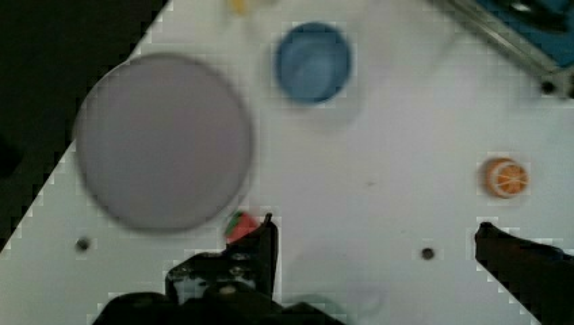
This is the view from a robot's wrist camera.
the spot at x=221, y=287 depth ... 4.0 inches
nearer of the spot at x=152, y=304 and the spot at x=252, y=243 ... the spot at x=152, y=304
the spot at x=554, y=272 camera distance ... 4.8 inches
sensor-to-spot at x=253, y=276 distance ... 4.4 inches
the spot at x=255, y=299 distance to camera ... 3.9 inches
